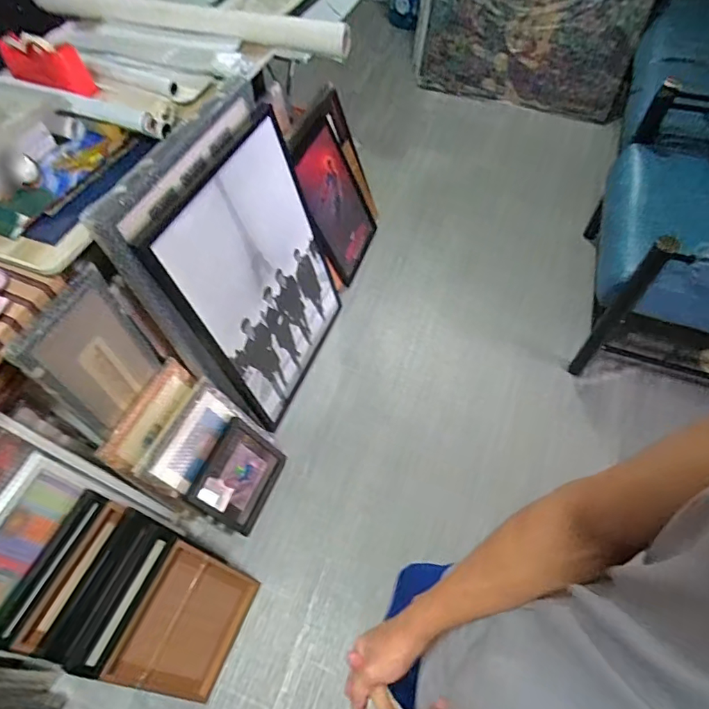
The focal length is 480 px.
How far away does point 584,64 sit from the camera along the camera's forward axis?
2.31 metres

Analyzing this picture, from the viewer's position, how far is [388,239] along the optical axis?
2071mm

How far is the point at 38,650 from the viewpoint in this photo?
0.91 meters

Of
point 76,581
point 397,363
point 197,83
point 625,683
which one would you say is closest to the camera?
point 625,683

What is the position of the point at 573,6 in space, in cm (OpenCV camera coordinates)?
(101.1, -160.4, 221.2)

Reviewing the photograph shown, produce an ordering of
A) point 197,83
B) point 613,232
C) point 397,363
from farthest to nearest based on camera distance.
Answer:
point 397,363, point 613,232, point 197,83

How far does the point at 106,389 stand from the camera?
1092 millimetres

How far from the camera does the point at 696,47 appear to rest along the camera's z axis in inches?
83.49

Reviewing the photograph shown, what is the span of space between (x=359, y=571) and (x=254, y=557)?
0.30m

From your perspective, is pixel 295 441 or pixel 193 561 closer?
pixel 193 561

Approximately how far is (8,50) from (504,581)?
1.48m

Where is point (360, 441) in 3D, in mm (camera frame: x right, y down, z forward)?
(19, 284, 1572)

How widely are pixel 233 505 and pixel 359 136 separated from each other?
1771 millimetres

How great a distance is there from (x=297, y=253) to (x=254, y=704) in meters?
1.20

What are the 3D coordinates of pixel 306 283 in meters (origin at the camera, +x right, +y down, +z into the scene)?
(-0.155, -0.229, 1.557)

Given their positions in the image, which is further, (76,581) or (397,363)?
(397,363)

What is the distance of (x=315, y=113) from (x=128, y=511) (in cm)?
137.9

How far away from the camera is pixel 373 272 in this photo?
1.96 meters

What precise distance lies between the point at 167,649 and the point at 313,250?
45.39 inches

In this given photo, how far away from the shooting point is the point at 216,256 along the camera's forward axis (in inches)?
45.82

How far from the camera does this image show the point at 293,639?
47.36 inches

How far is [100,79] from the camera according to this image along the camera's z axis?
3.870 ft

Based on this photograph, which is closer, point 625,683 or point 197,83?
point 625,683
